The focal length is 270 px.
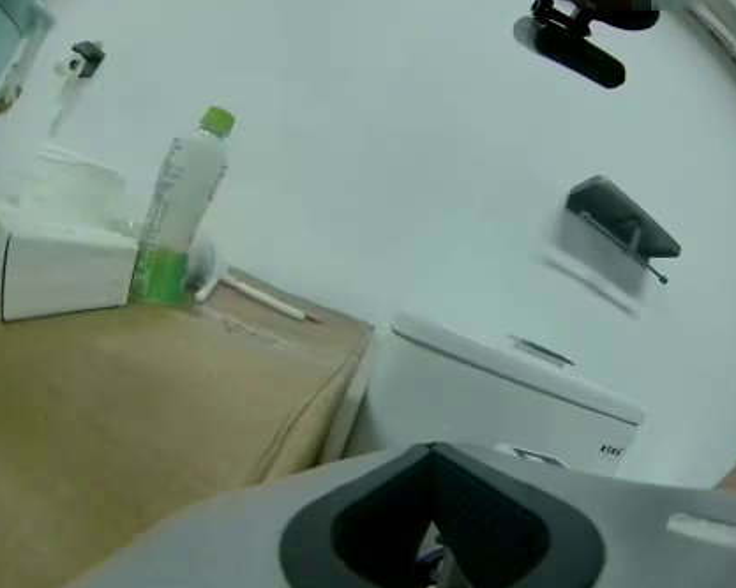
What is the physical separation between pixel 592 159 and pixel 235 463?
2.472ft

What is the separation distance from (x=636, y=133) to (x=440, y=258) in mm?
651

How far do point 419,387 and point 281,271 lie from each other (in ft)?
1.208

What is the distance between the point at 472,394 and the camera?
9.24 inches

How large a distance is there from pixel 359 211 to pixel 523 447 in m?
0.458

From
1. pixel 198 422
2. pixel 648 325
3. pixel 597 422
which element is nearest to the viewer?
pixel 198 422

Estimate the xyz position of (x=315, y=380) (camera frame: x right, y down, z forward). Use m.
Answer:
(-0.041, 0.065, 0.198)

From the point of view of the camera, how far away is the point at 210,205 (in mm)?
527

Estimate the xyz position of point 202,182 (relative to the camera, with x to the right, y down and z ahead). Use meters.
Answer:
(-0.158, -0.104, 0.233)

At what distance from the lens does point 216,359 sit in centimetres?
18.0

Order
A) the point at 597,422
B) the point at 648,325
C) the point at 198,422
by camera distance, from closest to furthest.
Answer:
the point at 198,422 → the point at 597,422 → the point at 648,325

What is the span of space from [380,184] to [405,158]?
0.237 feet

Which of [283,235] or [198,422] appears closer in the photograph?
[198,422]

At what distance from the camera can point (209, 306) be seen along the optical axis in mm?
288

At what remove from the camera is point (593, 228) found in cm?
44.8

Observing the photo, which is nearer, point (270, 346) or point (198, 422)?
point (198, 422)

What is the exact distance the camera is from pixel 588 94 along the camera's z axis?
1.424 ft

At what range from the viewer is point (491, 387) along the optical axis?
0.760 feet

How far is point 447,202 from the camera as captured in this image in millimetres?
480

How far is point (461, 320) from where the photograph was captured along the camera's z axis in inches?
18.94

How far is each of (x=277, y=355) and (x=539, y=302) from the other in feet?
1.593

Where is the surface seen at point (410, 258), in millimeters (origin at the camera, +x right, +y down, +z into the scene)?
(77, -66, 489)

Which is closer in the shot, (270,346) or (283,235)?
(270,346)
